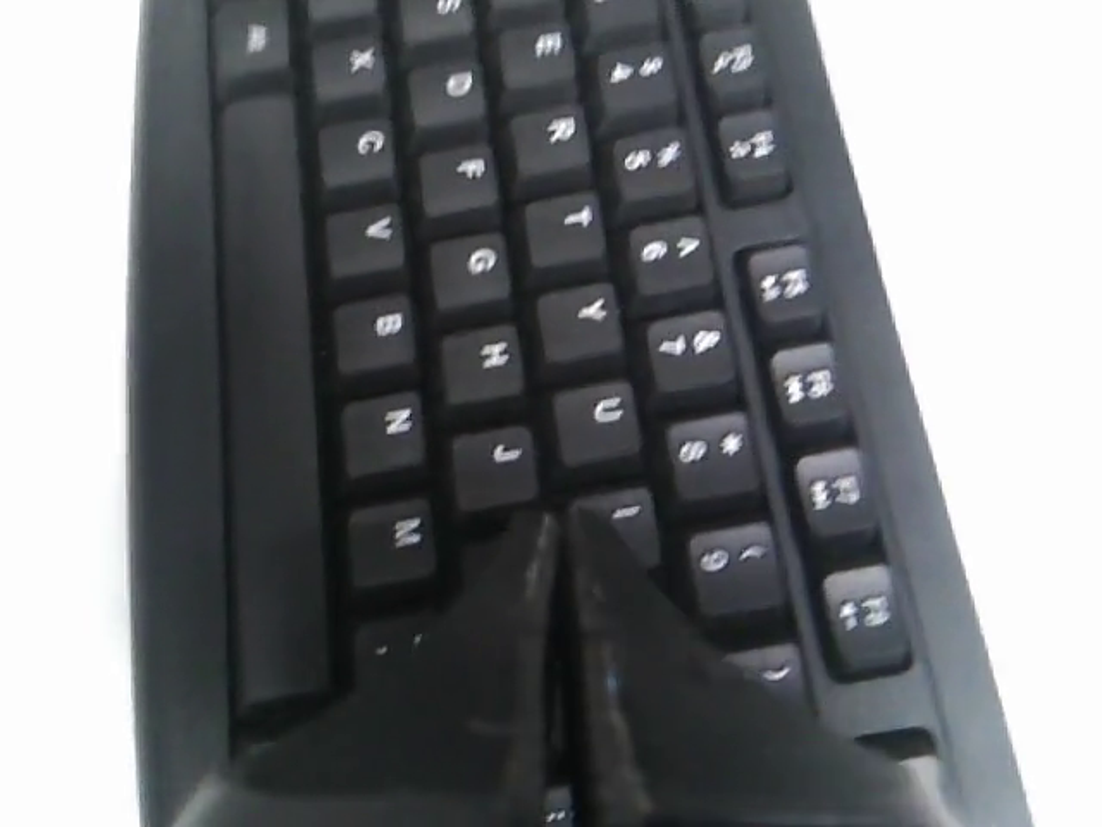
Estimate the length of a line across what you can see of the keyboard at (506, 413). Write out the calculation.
Physical size ≈ 14.5 cm
Edge pixels: (133, 413), (916, 413)
Size in pixels = 916 − 133 = 783 px
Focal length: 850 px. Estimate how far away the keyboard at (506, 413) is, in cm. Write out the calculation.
Depth = focal length × physical size ÷ size in pixels = 850 × 14.5 ÷ 783 = 15.7 cm
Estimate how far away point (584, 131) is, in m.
0.167
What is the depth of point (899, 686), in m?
0.138
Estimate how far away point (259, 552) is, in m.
0.149
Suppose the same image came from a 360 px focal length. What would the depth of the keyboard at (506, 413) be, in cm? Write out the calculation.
Depth = focal length × physical size ÷ size in pixels = 360 × 14.5 ÷ 783 = 6.7 cm
